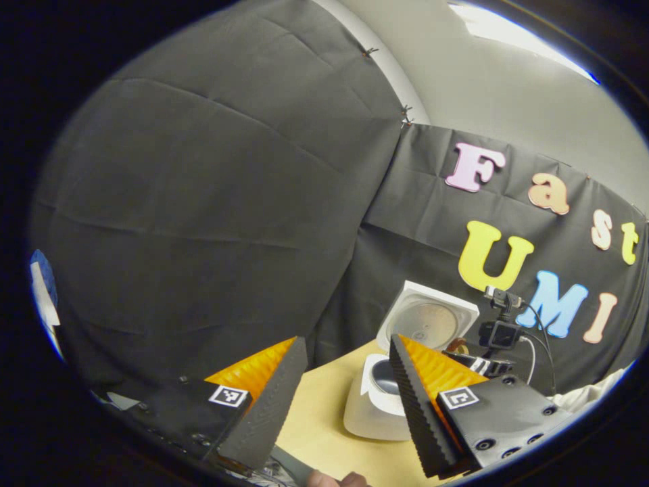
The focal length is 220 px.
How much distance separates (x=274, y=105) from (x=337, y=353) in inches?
54.76

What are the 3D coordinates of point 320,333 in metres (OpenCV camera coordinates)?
(-0.037, 0.590, 1.162)

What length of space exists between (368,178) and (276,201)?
0.609 meters

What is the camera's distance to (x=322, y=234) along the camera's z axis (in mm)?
983

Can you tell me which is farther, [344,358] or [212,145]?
[344,358]

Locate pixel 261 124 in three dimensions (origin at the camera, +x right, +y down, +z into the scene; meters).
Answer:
(-0.214, -0.432, 0.582)

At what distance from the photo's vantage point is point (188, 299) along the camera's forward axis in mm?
582

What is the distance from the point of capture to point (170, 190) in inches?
17.92

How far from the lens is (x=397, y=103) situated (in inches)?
45.90

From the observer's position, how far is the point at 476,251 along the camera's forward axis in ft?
2.764

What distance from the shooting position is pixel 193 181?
500 mm

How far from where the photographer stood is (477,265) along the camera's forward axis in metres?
0.824

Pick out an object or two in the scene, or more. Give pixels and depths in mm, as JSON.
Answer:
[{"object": "cooker", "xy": [380, 406], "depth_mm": 291}]

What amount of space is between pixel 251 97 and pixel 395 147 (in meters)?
1.064

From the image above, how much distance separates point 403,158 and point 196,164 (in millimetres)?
1183

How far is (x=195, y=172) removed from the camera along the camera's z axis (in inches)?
19.42

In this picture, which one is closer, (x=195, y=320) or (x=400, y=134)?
(x=195, y=320)
